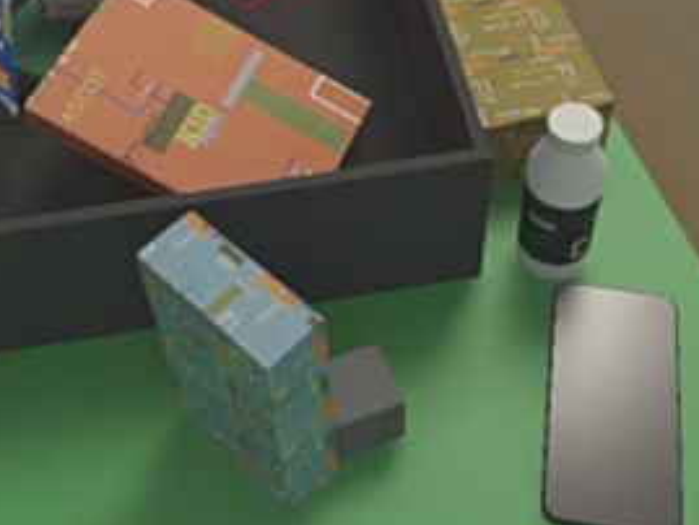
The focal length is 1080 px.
For this image, determine the depth of the box at pixel <245, 359>.
Options: 148 mm | 505 mm | 335 mm | 223 mm
505 mm
How distant is the spot at <203, 84> from the book at pixel <188, 97>? [mm]
16 mm
Judge whether the book at pixel <188, 97> lies more than 2000 mm away from the camera.
Options: Yes | No
No
Judging from the image, how far is the spot at <495, 32> from the box at pixel <245, 359>?
Options: 356 mm | 511 mm | 734 mm | 1054 mm
356 mm
What is the depth value of the bottle at pixel <562, 193>?
Options: 1381 mm | 639 mm
639 mm
Estimate the distance between the camera and the spot at <495, 32>.
Options: 1277 mm | 753 mm
753 mm
How far back from the lens is the spot at <261, 258>?
Options: 242 mm | 655 mm | 398 mm
655 mm
Range to the spot at <666, 437>?
Options: 3302 mm | 637 mm | 1103 mm | 1908 mm
637 mm
